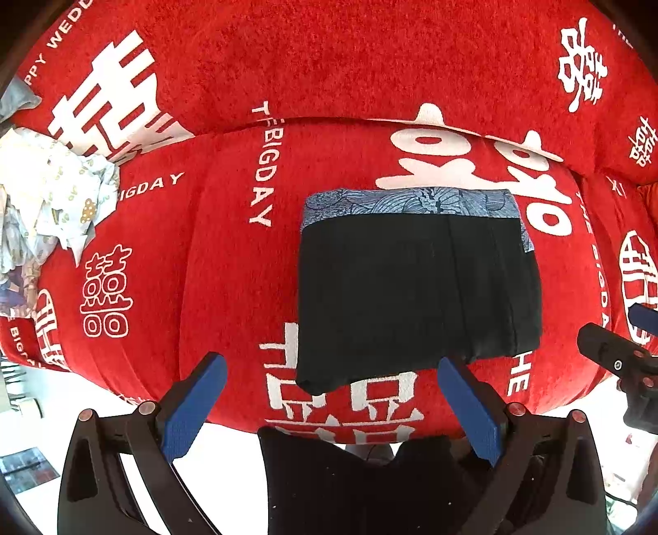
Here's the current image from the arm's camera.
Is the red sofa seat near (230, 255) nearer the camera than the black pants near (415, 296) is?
No.

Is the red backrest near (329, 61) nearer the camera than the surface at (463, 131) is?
Yes.

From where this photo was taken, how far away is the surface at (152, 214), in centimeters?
36

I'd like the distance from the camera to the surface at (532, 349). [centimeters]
20

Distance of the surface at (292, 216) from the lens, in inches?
13

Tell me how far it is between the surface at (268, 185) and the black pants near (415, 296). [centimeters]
25

